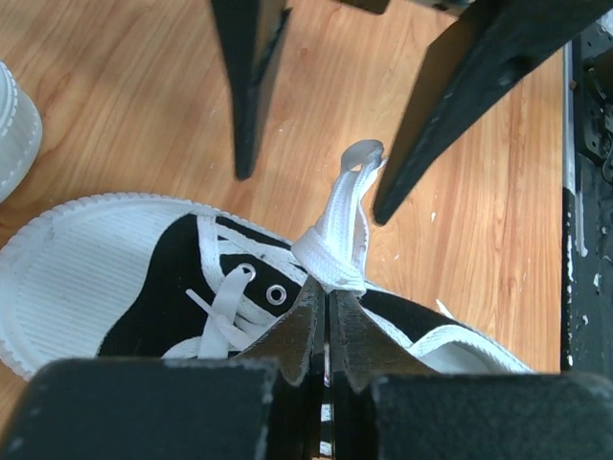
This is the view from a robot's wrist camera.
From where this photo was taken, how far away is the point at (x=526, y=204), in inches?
The estimated depth of the point at (x=526, y=204) from the camera is 13.1 in.

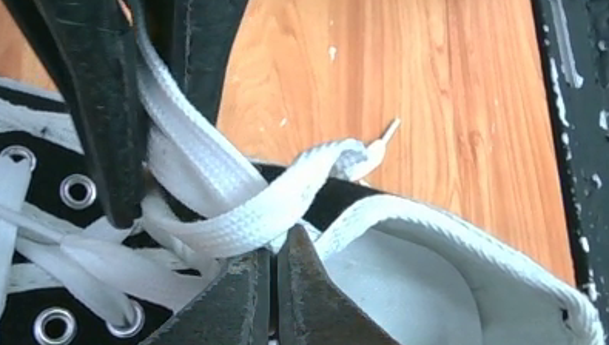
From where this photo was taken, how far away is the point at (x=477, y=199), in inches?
The estimated depth of the point at (x=477, y=199) from the camera is 12.1 in.

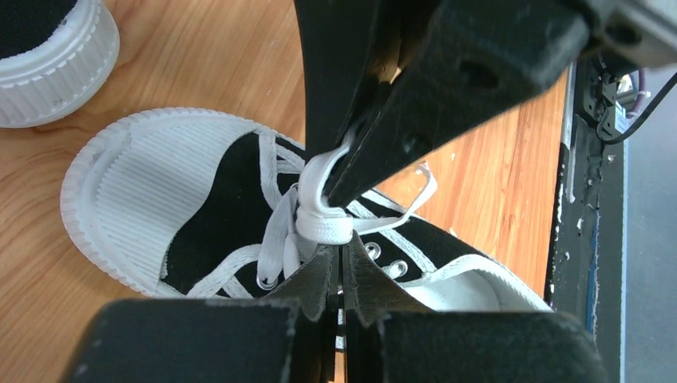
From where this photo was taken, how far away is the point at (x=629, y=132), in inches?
The estimated depth of the point at (x=629, y=132) from the camera is 14.0 in.

